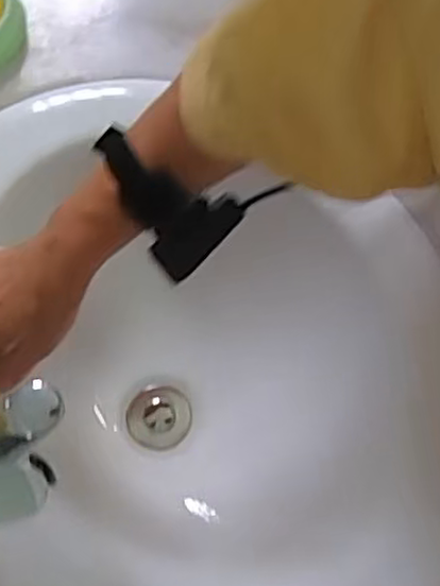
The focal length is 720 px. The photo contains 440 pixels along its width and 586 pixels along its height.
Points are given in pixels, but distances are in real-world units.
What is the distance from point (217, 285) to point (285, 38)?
14.33 inches

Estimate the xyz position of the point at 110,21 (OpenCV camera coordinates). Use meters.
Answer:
(-0.095, -0.237, 0.644)

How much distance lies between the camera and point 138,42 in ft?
2.083

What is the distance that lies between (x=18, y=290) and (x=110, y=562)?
20.5 centimetres

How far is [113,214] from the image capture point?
1.468ft

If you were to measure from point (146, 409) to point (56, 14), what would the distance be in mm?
362

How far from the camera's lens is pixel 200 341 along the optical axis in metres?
0.693

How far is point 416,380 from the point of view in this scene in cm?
54.1

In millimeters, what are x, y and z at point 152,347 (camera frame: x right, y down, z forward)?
(-63, 52, 684)

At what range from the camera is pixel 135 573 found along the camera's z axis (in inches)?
20.05

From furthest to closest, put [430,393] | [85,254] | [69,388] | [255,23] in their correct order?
[69,388] → [430,393] → [85,254] → [255,23]

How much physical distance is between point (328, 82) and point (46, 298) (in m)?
0.228

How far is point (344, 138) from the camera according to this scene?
372mm

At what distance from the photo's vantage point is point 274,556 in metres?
0.532

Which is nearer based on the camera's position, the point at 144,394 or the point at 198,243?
the point at 198,243

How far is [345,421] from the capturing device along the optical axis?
666 mm

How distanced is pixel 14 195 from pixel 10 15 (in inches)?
6.42

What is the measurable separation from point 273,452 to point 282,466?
0.016 metres

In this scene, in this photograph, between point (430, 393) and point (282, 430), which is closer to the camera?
point (430, 393)

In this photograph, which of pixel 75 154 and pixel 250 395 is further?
pixel 250 395

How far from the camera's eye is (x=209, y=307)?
2.289 ft

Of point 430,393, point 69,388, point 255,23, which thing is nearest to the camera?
point 255,23

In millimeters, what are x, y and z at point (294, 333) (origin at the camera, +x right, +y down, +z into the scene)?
(73, 40, 694)
